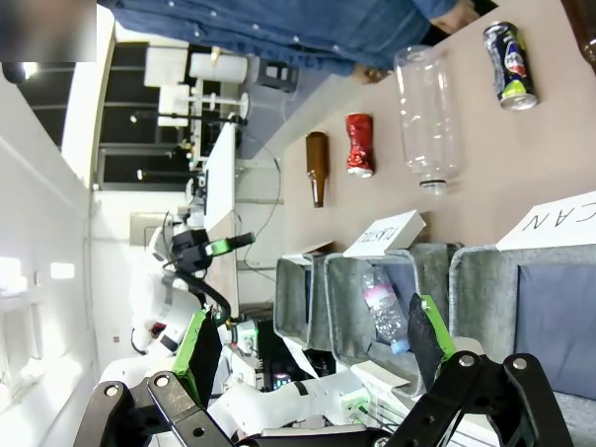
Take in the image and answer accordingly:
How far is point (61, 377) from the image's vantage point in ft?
9.853

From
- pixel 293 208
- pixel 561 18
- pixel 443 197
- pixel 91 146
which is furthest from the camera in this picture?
pixel 91 146

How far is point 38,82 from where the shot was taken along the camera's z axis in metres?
4.655

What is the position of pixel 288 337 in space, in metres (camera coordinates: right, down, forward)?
(-0.023, 0.286, 0.867)

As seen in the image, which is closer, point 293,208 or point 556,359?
point 556,359

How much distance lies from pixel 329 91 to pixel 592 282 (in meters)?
2.415

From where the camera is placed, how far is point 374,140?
0.720m

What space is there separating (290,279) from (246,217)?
150.5cm

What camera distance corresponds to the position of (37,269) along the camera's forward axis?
2.845 m

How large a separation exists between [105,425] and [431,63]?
642 mm

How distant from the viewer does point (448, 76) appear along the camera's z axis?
1.690ft

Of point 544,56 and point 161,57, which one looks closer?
point 544,56

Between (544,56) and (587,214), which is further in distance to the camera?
(544,56)

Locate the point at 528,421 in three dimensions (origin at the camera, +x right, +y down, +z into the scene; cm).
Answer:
(5.9, 5.0, 6.8)

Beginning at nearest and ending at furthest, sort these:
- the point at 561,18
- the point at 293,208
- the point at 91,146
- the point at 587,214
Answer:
the point at 587,214 < the point at 561,18 < the point at 293,208 < the point at 91,146

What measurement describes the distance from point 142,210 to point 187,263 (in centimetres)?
548.7

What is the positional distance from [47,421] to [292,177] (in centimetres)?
319.5

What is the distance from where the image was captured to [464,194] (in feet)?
1.639

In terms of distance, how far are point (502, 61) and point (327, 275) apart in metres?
0.505

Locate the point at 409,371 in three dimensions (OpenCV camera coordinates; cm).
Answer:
(19.2, 25.6, 56.7)

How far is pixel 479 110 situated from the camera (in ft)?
1.518

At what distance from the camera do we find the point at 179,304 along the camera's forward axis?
0.772m

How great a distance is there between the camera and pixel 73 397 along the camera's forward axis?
3.200 m
